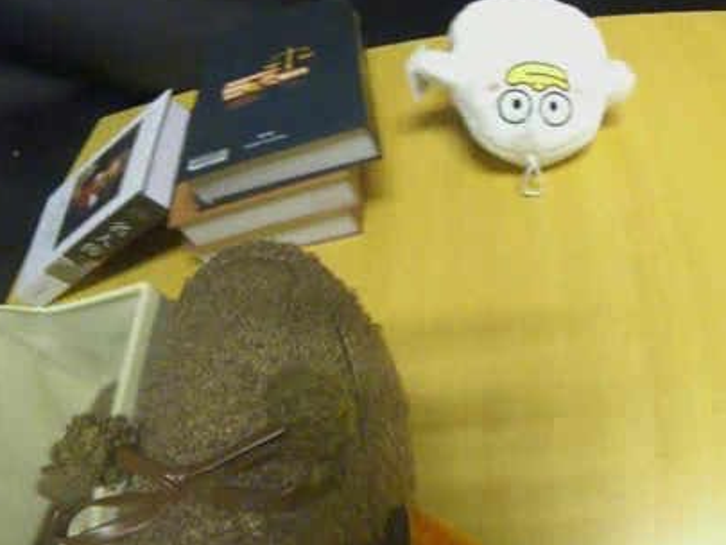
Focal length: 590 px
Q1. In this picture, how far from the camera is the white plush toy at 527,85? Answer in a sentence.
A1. The white plush toy at 527,85 sits 44.7 cm from the camera.

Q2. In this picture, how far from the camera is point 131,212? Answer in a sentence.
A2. Point 131,212 sits 50.5 cm from the camera.

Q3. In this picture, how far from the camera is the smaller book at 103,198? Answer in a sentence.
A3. The smaller book at 103,198 sits 54.1 cm from the camera.

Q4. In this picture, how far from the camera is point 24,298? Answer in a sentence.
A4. Point 24,298 sits 60.7 cm from the camera.

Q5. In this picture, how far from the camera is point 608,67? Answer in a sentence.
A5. Point 608,67 sits 44.8 cm from the camera.

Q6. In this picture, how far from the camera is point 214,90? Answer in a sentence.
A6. Point 214,90 sits 54.1 cm from the camera.

